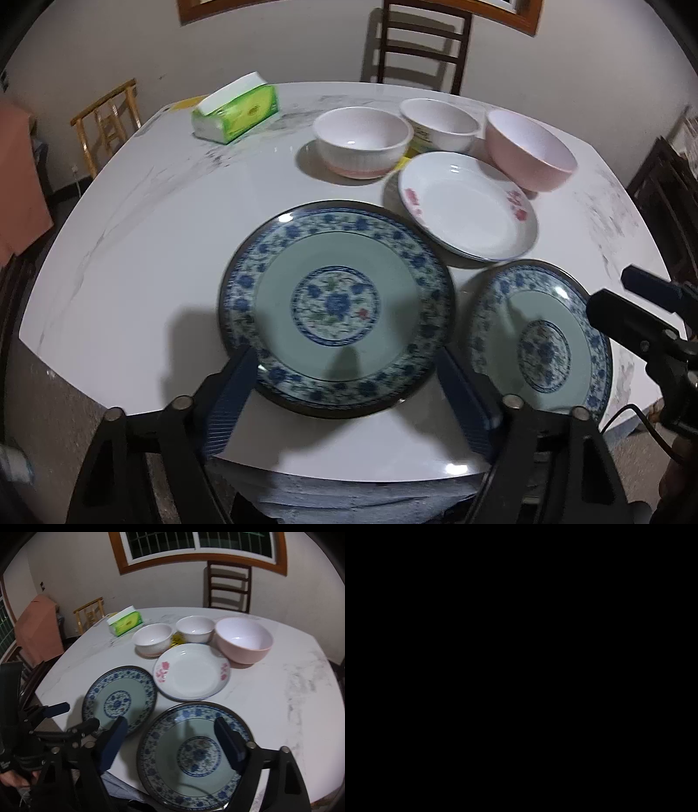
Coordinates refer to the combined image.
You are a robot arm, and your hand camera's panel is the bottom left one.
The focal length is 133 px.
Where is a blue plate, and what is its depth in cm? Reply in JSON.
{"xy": [194, 753], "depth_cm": 19.4}
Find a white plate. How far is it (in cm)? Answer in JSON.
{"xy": [191, 672], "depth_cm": 31.0}
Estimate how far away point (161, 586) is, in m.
0.98
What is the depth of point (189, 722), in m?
0.23
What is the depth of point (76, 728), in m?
0.12
